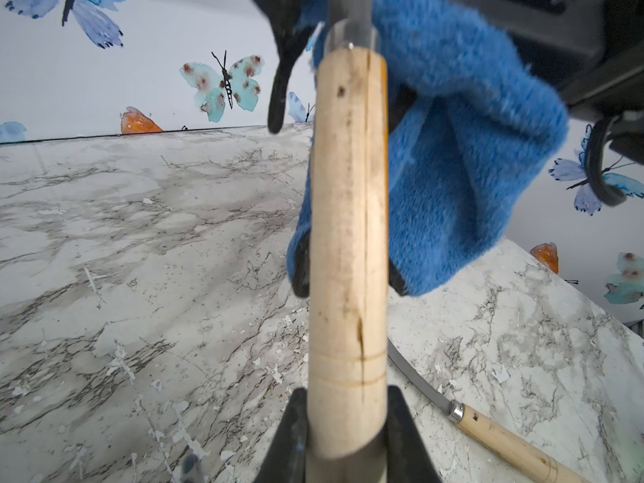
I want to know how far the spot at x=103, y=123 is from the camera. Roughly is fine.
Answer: 42 centimeters
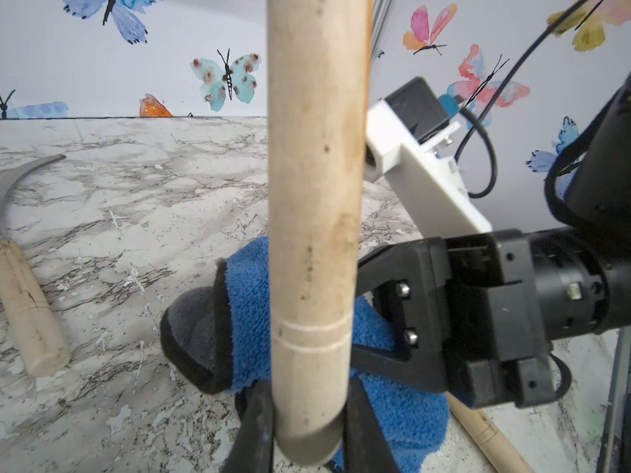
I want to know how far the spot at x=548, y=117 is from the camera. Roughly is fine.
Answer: 51 centimeters
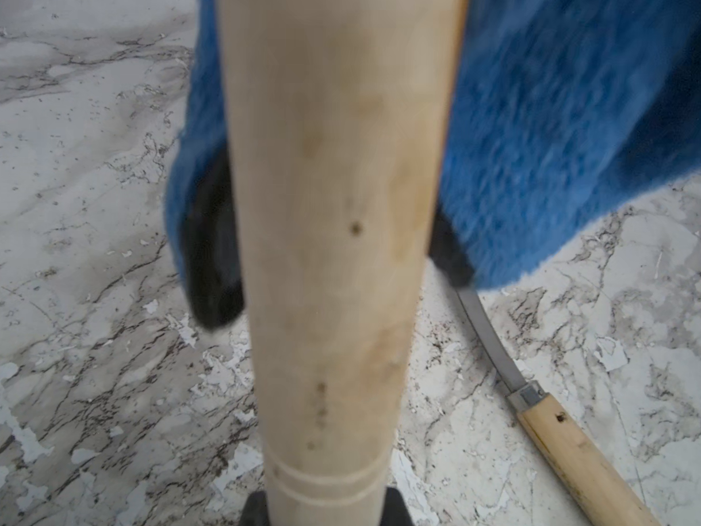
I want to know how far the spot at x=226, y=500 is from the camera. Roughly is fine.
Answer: 15 centimeters
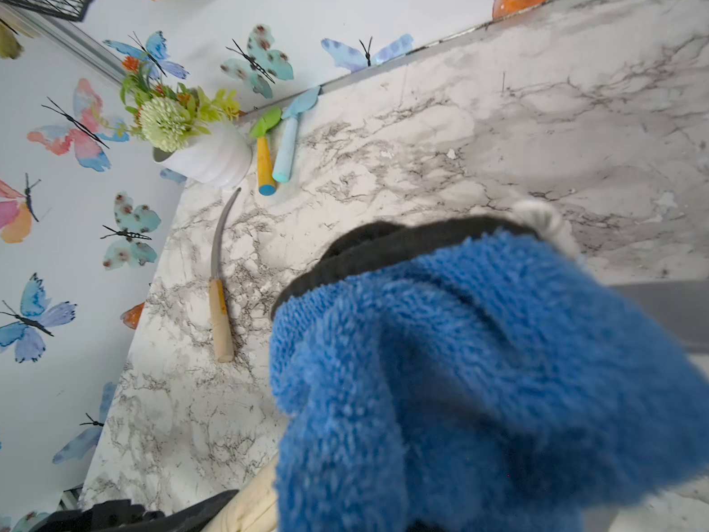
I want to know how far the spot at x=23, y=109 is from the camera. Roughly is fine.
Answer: 50 centimeters
